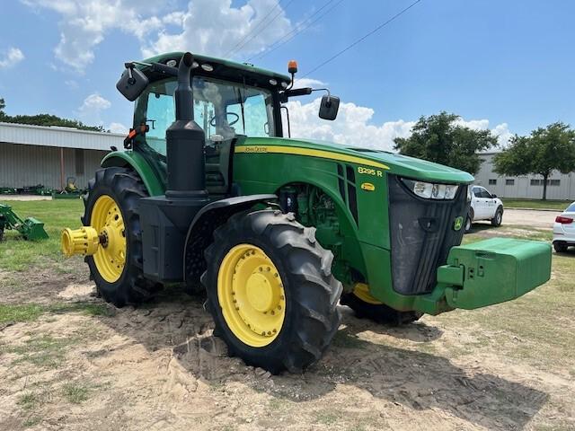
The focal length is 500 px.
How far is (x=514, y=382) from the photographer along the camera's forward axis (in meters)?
3.81

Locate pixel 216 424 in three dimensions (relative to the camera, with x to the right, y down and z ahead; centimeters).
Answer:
(-43, 127, 301)

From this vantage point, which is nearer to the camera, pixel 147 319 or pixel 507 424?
pixel 507 424

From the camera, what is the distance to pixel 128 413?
123 inches

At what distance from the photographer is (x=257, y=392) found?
3.41 m

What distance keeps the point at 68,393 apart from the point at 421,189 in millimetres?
2882

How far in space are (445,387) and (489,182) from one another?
175 feet

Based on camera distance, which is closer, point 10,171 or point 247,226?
point 247,226

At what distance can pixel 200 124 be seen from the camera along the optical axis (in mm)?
4930

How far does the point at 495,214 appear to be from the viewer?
58.3ft

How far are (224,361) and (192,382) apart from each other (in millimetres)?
402

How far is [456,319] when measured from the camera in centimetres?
560

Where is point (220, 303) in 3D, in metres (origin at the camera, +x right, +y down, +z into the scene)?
(-0.54, 0.71, 4.00)

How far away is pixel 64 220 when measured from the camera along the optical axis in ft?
48.0

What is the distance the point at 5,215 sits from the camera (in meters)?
9.52

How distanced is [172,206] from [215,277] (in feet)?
2.59

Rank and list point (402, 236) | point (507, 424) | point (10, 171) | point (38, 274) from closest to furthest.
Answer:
1. point (507, 424)
2. point (402, 236)
3. point (38, 274)
4. point (10, 171)

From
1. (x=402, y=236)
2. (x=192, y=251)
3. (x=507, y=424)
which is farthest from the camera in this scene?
(x=192, y=251)

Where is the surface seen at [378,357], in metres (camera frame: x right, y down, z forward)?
(0.77, 1.20, 4.19)

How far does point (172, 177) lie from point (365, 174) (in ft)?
5.72

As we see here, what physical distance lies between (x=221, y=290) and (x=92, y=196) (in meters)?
2.70

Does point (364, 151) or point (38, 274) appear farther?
point (38, 274)

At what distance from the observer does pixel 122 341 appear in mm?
4426
